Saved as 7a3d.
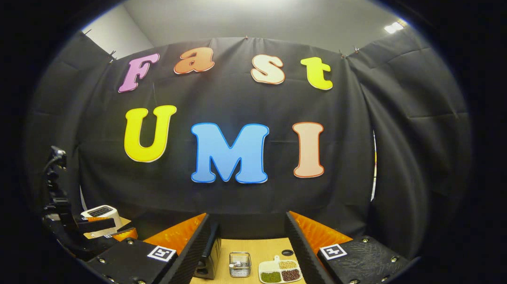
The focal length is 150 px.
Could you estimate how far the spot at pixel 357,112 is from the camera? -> around 27.9 inches
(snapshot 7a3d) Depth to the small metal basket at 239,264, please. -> around 14.3 inches
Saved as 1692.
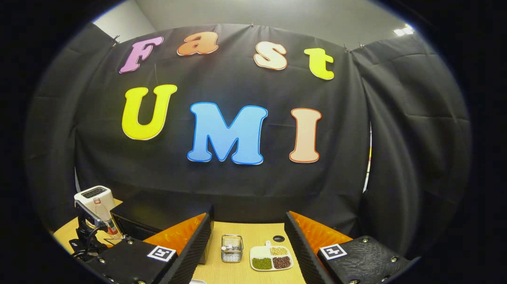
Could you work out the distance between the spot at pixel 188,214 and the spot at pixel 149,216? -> around 5.3 inches
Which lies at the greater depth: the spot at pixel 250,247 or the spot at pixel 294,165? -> the spot at pixel 294,165
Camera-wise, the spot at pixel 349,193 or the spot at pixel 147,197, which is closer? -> the spot at pixel 147,197
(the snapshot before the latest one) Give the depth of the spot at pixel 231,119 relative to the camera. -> around 25.9 inches
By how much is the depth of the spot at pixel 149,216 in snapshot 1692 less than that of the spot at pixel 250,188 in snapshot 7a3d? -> 11.3 inches
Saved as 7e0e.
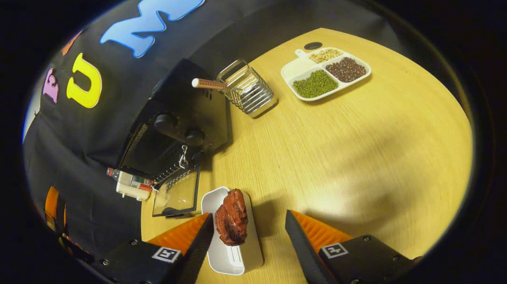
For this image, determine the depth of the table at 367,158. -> around 5.5 inches
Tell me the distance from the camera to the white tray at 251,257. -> around 5.4 inches
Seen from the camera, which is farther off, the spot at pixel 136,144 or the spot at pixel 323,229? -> the spot at pixel 136,144
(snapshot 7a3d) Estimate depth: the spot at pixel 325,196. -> around 25.5 inches
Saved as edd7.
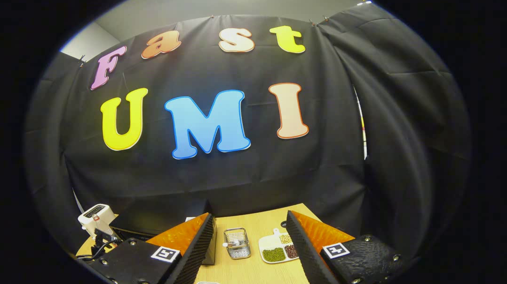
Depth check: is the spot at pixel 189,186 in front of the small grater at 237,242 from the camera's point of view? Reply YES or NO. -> NO
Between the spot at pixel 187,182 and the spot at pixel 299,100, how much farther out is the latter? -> around 3.5 inches
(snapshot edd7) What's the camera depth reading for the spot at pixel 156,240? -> around 2.7 inches
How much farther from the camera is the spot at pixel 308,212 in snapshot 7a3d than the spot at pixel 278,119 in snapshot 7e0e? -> 14.5 inches
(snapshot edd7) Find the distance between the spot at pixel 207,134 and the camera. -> around 23.2 inches
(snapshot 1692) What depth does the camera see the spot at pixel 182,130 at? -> around 23.9 inches
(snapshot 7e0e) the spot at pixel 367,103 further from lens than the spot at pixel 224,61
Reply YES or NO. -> NO
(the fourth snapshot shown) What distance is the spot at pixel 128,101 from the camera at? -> around 19.8 inches
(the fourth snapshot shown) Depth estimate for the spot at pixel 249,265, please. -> around 11.9 inches
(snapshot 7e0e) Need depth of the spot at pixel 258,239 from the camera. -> around 6.8 inches
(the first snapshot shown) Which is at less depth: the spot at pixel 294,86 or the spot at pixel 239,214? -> the spot at pixel 239,214
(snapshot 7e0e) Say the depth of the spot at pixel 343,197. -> around 5.5 inches
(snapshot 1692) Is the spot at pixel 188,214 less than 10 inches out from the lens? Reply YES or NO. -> NO
